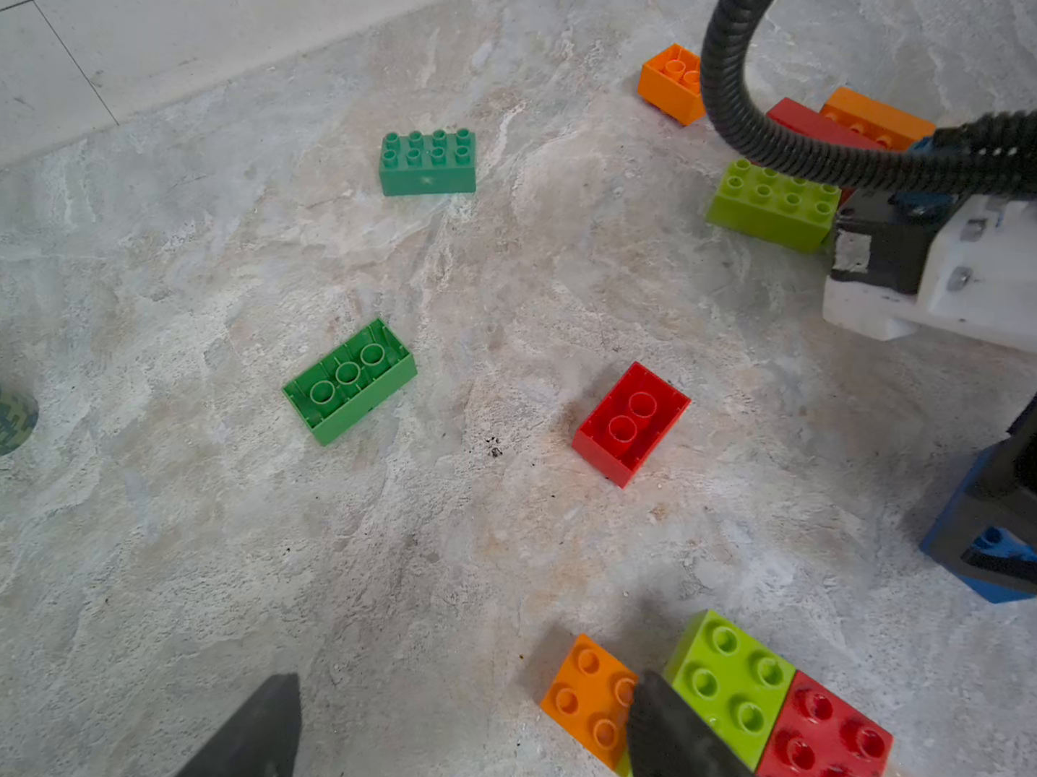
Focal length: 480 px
Give the true size of the dark green brick at (428, 162) along its longest axis.
A. 13 cm
B. 3 cm
C. 6 cm
C
How far does the camera sit from the lime-green brick at (731, 679)?
A. 10 cm
B. 29 cm
C. 17 cm
D. 6 cm
C
closer one? the dark green brick at (428, 162) / the small orange brick at (590, 698)
A. the dark green brick
B. the small orange brick
B
Which sits in front relative to the camera, the red brick at (830, 754) or the green brick likewise inverted?
A. the green brick likewise inverted
B. the red brick
B
